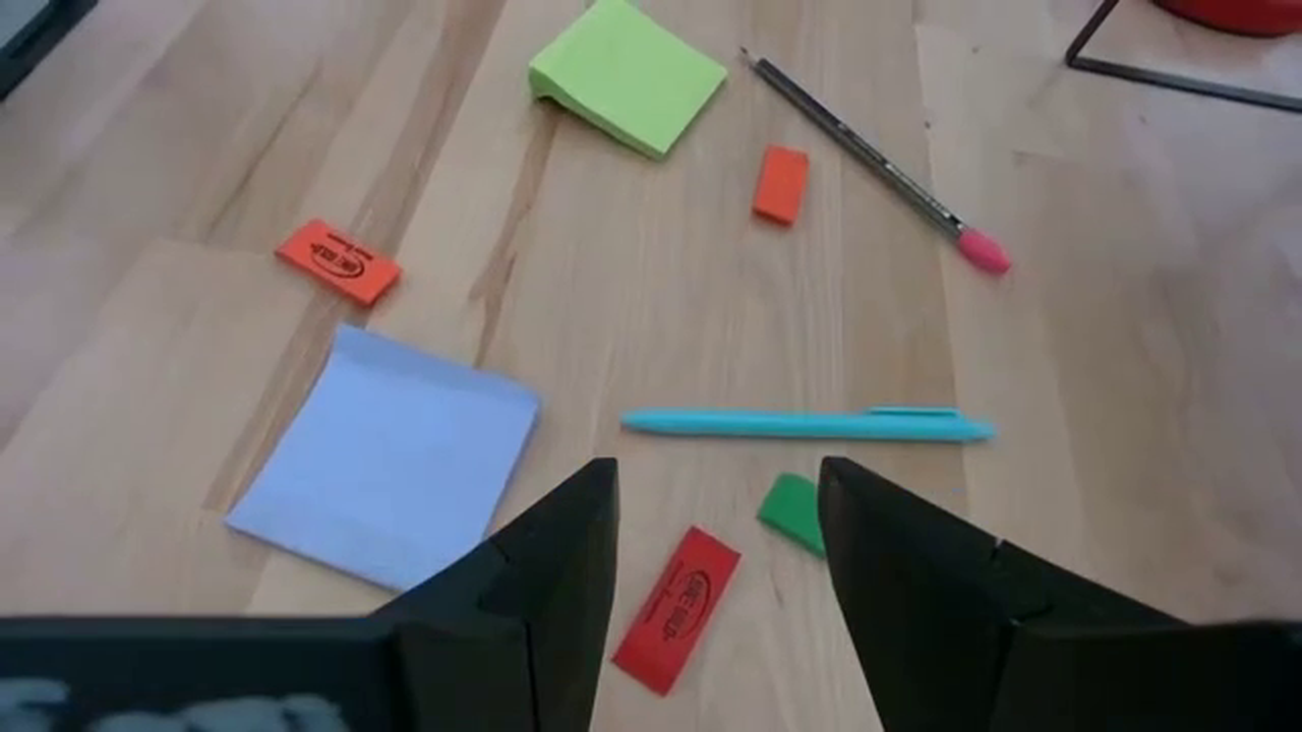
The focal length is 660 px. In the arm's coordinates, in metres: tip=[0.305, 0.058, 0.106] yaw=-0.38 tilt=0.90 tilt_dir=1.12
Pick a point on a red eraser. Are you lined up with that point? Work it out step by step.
Red eraser: pixel (672, 621)
Where the gripper would land if lowered straight down: (649, 615)
Gap right in the image ≈ 0.007 m
Gap up in the image ≈ -0.002 m
Image right, in the arm's axes = (cos(yaw), sin(yaw)) = (cos(-0.38), sin(-0.38)) = (0.929, -0.371)
Image up, in the arm's axes = (-sin(yaw), cos(yaw)) = (0.371, 0.929)
Move = gap right · image right + gap up · image up = 0.007 · (0.929, -0.371) + (-0.002) · (0.371, 0.929) = (0.006, -0.004) m
Target = tip + move = (0.305, 0.058) + (0.006, -0.004) = (0.311, 0.054) m
Length of the move = √(0.006² + (-0.004)²) = 0.007 m
Lined up (within 0.02 m)? 0.007 < 0.02, so yes
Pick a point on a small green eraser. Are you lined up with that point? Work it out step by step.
Small green eraser: pixel (788, 511)
Where the gripper would land if lowered straight down: (649, 615)
Gap right in the image ≈ 0.049 m
Gap up in the image ≈ 0.036 m
Image right, in the arm's axes = (cos(yaw), sin(yaw)) = (cos(-0.38), sin(-0.38)) = (0.929, -0.371)
Image up, in the arm's axes = (-sin(yaw), cos(yaw)) = (0.371, 0.929)
Move = gap right · image right + gap up · image up = 0.049 · (0.929, -0.371) + 0.036 · (0.371, 0.929) = (0.059, 0.015) m
Target = tip + move = (0.305, 0.058) + (0.059, 0.015) = (0.364, 0.073) m
Length of the move = √(0.059² + 0.015²) = 0.061 m
Lined up (within 0.02 m)? 0.061 ≥ 0.02, so no
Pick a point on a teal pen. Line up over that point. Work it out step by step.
Teal pen: pixel (888, 423)
Where the gripper would land if lowered straight down: (649, 615)
Gap right in the image ≈ 0.091 m
Gap up in the image ≈ 0.071 m
Image right, in the arm's axes = (cos(yaw), sin(yaw)) = (cos(-0.38), sin(-0.38)) = (0.929, -0.371)
Image up, in the arm's axes = (-sin(yaw), cos(yaw)) = (0.371, 0.929)
Move = gap right · image right + gap up · image up = 0.091 · (0.929, -0.371) + 0.071 · (0.371, 0.929) = (0.111, 0.032) m
Target = tip + move = (0.305, 0.058) + (0.111, 0.032) = (0.416, 0.090) m
Length of the move = √(0.111² + 0.032²) = 0.116 m
Lined up before the move (within 0.02 m)? 0.116 ≥ 0.02, so no
